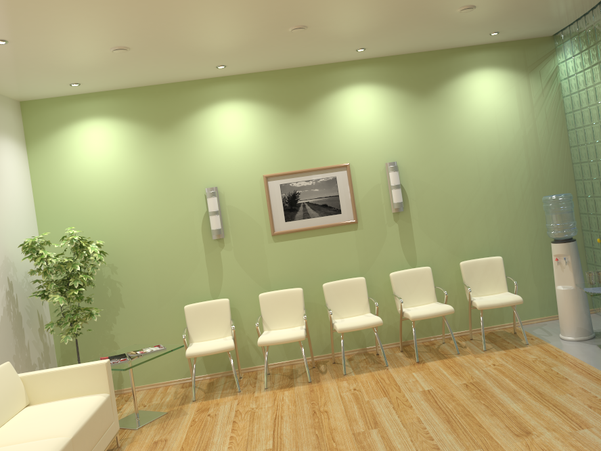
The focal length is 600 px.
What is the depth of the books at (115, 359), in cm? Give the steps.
Edge pixels: (101, 360), (127, 355)
Physical size ≈ 24.4 cm
Size in pixels = √((127 − 101)² + (360 − 355)²) = 26 px
Distance = focal length × physical size / size in pixels = 600 × 24.4 / 26 = 563.1 cm
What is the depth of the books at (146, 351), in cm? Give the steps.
Edge pixels: (127, 356), (164, 346)
Physical size ≈ 37.1 cm
Size in pixels = √((164 − 127)² + (356 − 346)²) = 38 px
Distance = focal length × physical size / size in pixels = 600 × 37.1 / 38 = 585.8 cm
